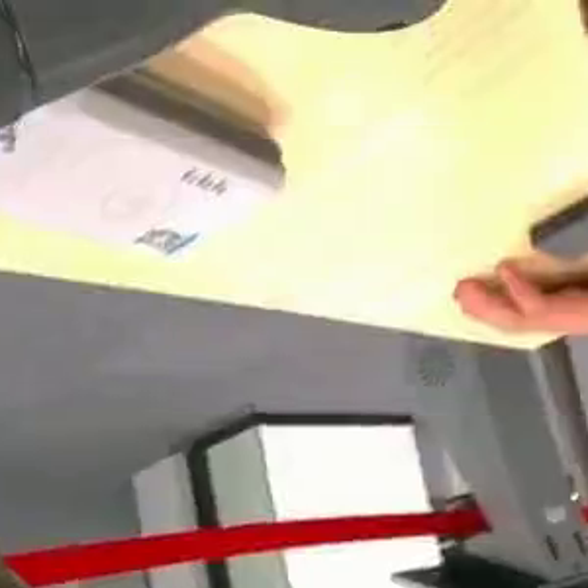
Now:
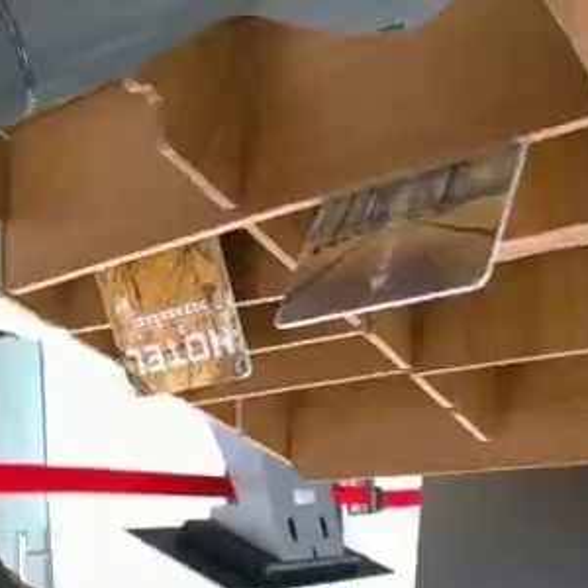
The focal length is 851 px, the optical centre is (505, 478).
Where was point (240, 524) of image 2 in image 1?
[500, 550]
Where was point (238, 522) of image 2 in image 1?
[498, 548]
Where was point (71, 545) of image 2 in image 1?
out of view
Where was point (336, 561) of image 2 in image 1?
out of view
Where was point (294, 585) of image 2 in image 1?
out of view
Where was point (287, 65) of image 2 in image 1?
out of view
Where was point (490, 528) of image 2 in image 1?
out of view
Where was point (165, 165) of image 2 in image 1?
out of view
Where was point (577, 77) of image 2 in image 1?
out of view
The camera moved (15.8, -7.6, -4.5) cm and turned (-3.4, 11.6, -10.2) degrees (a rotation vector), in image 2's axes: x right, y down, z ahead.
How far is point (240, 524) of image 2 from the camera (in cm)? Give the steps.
Match in image 1: (500, 550)
Lens distortion: small
Without the rotation = (500, 550) rotated by (3.4, -11.6, 10.2) degrees = (318, 483)
Shift in x = 318 - 240 = 78 px
Pixels from centre = 318 - 505 = -187 px
Depth = (focal length * move right - pixels from centre * move ahead) / shift = (851 * 15.8 - (-187) * (-4.5)) / 78 = (13445.8 - 841.5) / 78 = 12604.3 / 78 = 161.6 cm
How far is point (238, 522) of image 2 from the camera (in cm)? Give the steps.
Match in image 1: (498, 548)
Lens distortion: small
Without the rotation = (498, 548) rotated by (3.4, -11.6, 10.2) degrees = (316, 481)
Shift in x = 316 - 238 = 78 px
Pixels from centre = 316 - 505 = -189 px
Depth = (focal length * move right - pixels from centre * move ahead) / shift = (851 * 15.8 - (-189) * (-4.5)) / 78 = (13445.8 - 850.5) / 78 = 12595.3 / 78 = 161.5 cm
